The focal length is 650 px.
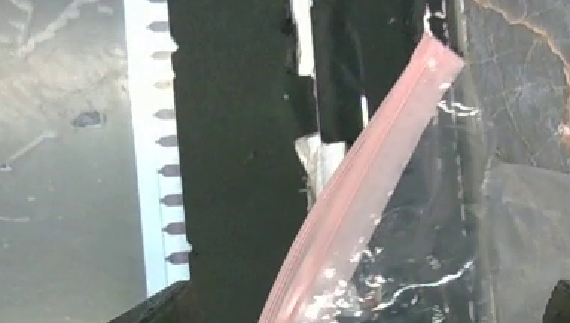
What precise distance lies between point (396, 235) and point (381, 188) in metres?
0.065

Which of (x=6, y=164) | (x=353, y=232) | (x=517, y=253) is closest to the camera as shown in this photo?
(x=353, y=232)

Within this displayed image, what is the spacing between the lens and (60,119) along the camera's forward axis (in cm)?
24.4

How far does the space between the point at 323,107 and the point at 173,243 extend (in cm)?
7.7

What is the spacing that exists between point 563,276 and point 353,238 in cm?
12.5

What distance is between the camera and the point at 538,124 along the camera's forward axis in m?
0.269

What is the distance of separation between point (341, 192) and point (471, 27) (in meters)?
0.118

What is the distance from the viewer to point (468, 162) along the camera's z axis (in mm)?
263

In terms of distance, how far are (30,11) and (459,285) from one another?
0.626 feet

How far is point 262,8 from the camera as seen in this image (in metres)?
0.258

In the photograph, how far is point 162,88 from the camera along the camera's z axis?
250 mm

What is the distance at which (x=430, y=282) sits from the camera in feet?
0.836

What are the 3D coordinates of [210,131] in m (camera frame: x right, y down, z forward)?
(-0.027, -0.011, 0.249)

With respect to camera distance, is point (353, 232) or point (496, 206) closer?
point (353, 232)

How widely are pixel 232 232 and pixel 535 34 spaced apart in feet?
0.510

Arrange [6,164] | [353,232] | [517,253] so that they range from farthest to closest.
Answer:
1. [517,253]
2. [6,164]
3. [353,232]

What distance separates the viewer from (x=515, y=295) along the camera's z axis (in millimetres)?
258

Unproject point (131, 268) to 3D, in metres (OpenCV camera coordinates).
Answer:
(-0.054, 0.039, 0.241)

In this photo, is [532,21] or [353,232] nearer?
[353,232]

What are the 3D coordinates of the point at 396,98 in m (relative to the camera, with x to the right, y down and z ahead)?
(0.036, -0.020, 0.205)

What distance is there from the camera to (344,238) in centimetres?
18.9

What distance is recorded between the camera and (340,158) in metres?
0.255

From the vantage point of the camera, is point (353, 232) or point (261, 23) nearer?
point (353, 232)
